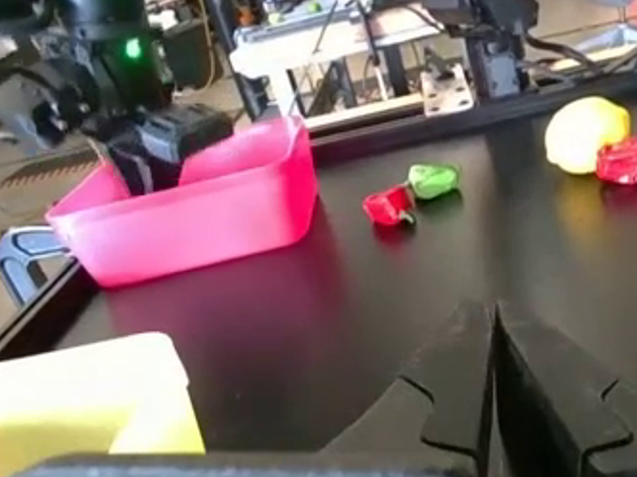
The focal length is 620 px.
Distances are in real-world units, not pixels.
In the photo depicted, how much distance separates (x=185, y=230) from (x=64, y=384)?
0.663ft

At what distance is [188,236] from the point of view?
487 millimetres

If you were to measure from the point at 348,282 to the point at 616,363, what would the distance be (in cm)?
18.5

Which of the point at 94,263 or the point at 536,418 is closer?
the point at 536,418

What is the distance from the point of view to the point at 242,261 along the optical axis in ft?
1.599

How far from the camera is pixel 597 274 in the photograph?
1.072 ft

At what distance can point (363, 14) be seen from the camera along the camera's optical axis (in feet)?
5.276

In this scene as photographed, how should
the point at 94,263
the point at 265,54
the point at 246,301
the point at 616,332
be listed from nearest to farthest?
1. the point at 616,332
2. the point at 246,301
3. the point at 94,263
4. the point at 265,54

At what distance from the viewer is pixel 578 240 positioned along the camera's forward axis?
36.2 centimetres

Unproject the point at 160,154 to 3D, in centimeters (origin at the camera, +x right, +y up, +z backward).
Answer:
(-10.7, 5.9, -45.9)

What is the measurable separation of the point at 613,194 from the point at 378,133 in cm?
27.1

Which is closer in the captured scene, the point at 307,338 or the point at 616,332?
the point at 616,332

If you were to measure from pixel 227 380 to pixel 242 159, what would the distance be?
0.268 metres

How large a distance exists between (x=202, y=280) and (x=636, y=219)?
1.006ft

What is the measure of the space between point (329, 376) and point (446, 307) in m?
0.076

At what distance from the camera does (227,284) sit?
462 mm

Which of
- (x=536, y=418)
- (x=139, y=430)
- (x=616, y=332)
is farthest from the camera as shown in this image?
(x=616, y=332)

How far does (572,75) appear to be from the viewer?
587 mm

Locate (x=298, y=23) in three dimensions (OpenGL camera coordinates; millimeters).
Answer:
(-50, 584, -1716)

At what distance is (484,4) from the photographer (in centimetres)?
52.8

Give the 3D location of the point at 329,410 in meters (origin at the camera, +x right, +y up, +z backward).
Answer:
(0.006, -0.083, -0.304)

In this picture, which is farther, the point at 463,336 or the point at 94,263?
the point at 94,263

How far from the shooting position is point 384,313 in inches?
14.31
